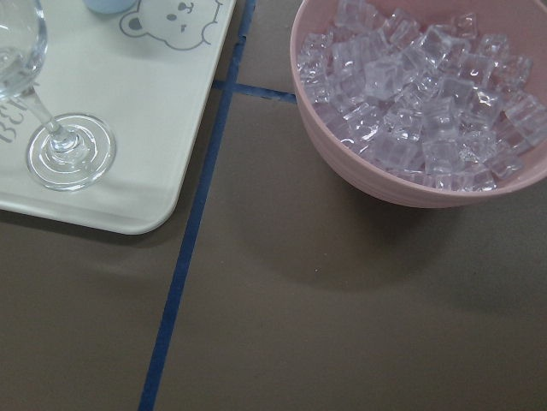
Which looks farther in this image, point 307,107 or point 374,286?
point 374,286

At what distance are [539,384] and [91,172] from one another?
37.7 cm

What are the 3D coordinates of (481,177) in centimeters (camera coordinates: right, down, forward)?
(14.2, -2.1, 27.2)

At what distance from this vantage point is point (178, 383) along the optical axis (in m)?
0.274

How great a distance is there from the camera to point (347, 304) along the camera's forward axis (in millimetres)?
299

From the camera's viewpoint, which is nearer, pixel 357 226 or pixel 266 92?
pixel 357 226

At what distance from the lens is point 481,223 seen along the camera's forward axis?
1.074 feet

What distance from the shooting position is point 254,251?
0.309 m

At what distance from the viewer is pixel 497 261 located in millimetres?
317

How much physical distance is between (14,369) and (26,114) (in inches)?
8.11

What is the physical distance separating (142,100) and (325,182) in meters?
0.176

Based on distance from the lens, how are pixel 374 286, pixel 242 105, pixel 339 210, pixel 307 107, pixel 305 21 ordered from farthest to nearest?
pixel 242 105 → pixel 339 210 → pixel 374 286 → pixel 305 21 → pixel 307 107

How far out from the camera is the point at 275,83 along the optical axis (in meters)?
0.365

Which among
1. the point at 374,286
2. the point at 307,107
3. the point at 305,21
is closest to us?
the point at 307,107

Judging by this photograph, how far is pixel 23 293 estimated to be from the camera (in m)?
0.289

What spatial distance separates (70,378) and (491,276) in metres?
0.320

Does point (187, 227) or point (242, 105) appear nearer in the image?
point (187, 227)

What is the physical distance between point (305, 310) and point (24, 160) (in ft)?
0.844

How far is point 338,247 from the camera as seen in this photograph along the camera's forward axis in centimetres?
31.4

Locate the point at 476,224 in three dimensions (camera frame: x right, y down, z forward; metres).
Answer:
(0.167, 0.014, 0.327)

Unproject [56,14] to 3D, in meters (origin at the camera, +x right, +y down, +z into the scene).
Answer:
(-0.208, -0.186, 0.379)

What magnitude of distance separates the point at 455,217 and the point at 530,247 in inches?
2.52

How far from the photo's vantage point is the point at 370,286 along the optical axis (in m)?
0.305
